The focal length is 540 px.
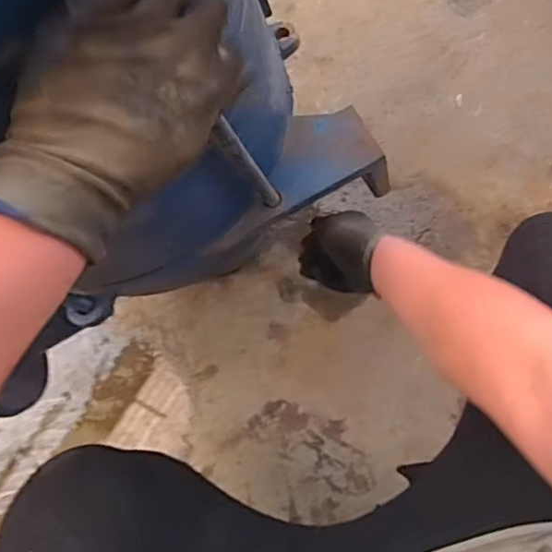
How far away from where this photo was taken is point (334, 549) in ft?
1.869

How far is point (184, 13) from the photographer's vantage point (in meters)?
0.307

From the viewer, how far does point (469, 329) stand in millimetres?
443

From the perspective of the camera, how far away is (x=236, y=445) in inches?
38.08

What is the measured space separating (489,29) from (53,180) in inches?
40.63

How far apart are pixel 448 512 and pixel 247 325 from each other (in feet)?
1.728

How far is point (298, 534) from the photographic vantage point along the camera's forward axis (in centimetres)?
57.9

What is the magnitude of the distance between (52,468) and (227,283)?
45.4 centimetres

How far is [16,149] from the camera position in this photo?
1.026 ft

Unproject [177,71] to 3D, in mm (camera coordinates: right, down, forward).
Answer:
(-51, -115, 311)

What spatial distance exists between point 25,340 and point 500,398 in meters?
0.318

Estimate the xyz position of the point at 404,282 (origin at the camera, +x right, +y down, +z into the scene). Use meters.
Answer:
(0.129, 0.004, 0.522)

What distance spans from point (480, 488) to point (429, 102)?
2.437ft

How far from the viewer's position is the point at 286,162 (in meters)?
0.641

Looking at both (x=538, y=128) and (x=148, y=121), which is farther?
(x=538, y=128)

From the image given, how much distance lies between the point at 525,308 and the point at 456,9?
89.7cm

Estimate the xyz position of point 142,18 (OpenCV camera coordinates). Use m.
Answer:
(-0.067, -0.138, 0.296)

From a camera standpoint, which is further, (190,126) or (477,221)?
(477,221)

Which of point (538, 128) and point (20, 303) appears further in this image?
point (538, 128)

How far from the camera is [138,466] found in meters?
0.670

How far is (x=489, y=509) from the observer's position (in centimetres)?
52.7

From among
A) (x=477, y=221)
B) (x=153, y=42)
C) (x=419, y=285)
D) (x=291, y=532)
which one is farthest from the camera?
(x=477, y=221)

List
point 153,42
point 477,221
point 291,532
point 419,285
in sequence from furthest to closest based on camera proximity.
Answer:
point 477,221, point 291,532, point 419,285, point 153,42
